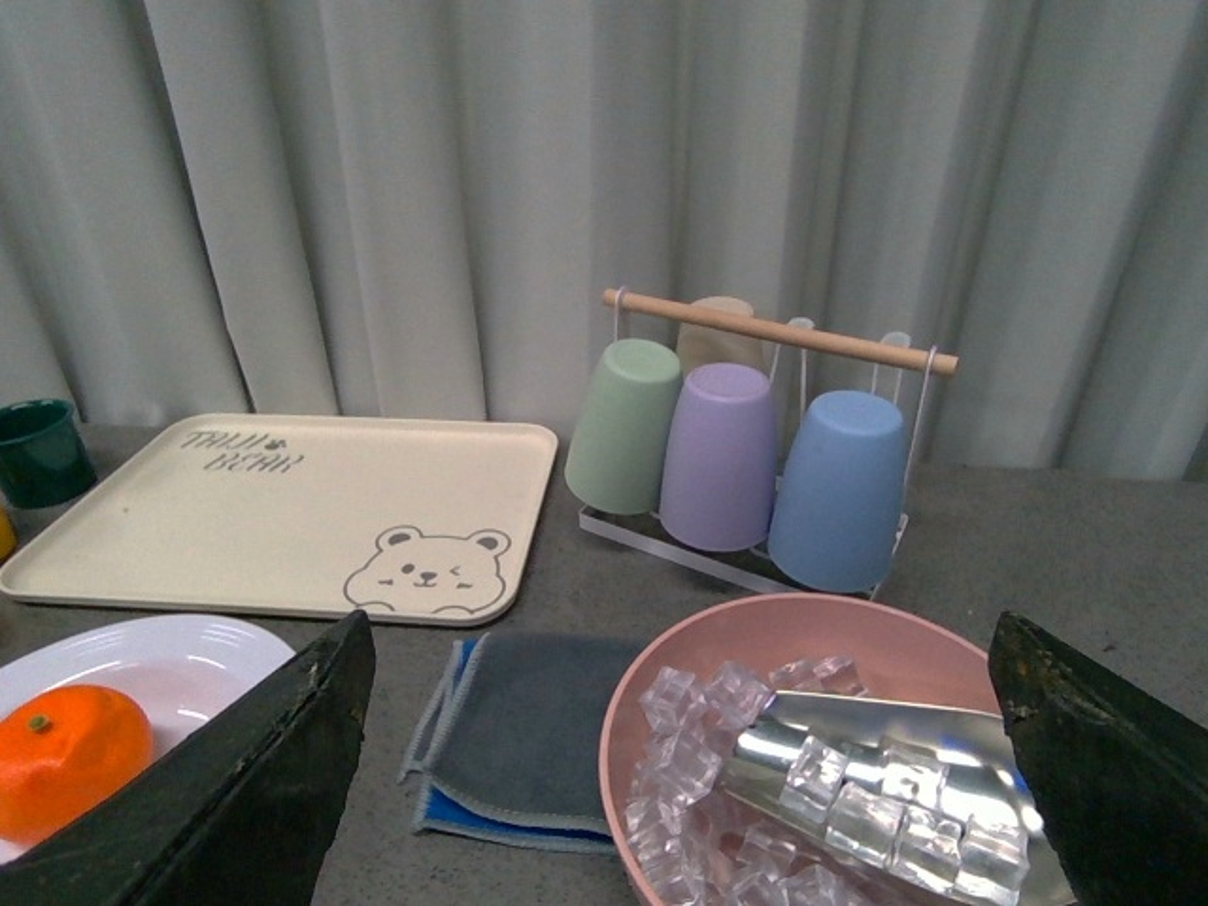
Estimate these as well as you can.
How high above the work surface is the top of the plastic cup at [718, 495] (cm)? Its top is 16.2 centimetres up.
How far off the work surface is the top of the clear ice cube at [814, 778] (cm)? Its top is 8.9 centimetres up.
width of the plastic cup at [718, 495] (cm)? Close to 6.7 centimetres.
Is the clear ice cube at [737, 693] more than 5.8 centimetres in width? nope
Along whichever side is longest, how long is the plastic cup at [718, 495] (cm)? Around 12.2 centimetres long.
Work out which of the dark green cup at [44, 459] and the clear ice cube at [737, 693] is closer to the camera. The clear ice cube is closer to the camera.
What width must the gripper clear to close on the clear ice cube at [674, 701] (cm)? I'd say 3.0 centimetres.
